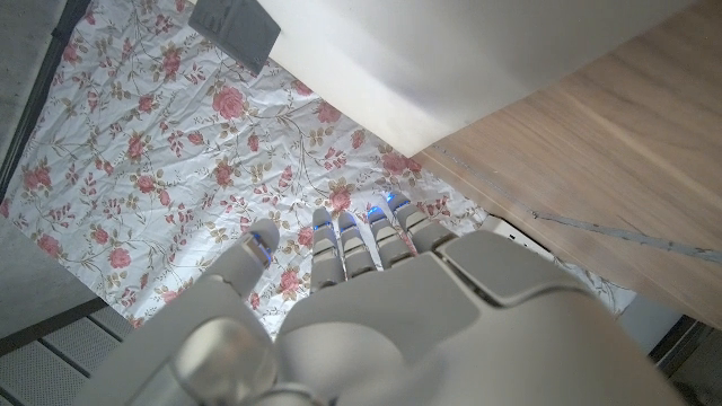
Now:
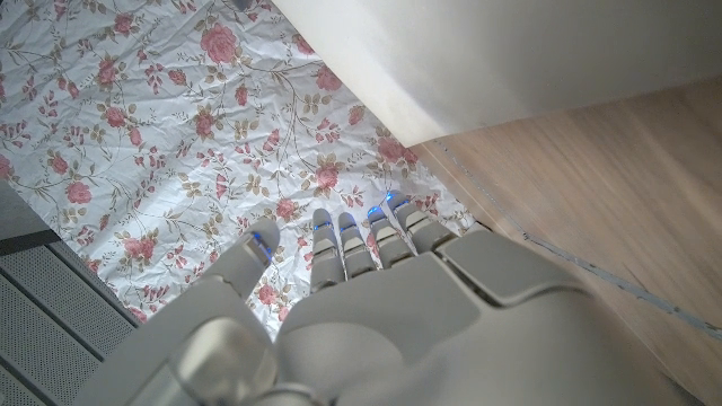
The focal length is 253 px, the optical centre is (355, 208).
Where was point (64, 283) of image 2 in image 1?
[107, 350]
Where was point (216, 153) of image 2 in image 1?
[237, 198]
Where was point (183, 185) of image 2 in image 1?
[211, 233]
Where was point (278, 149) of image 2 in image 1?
[292, 183]
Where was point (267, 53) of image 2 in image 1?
[271, 102]
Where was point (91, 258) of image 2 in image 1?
[136, 317]
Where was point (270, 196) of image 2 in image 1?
[290, 228]
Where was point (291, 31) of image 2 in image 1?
[289, 78]
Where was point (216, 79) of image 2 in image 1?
[229, 133]
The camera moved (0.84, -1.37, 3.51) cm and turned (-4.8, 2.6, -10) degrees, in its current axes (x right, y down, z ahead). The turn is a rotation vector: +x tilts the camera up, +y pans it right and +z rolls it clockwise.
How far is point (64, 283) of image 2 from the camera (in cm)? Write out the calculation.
Same point in image 1: (107, 350)
Lens distortion: small, but non-square pixels can throw off triangulation
Estimated depth ≈ 120.9 cm
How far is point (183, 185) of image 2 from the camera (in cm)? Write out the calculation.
Same point in image 1: (211, 233)
Lens distortion: small
Without the rotation = (211, 233) rotated by (4.8, -2.6, 10) degrees = (195, 185)
Disparity in x = 195 − 183 = 12 px
Pixels from centre = 195 − 355 = -160 px
Depth = (focal length × move right − pixels from centre × move ahead) / disparity = (253 × 0.84 − (-160) × 3.51) / 12 = (212.52 − (-561.6)) / 12 = 774.12 / 12 = 64.5 cm
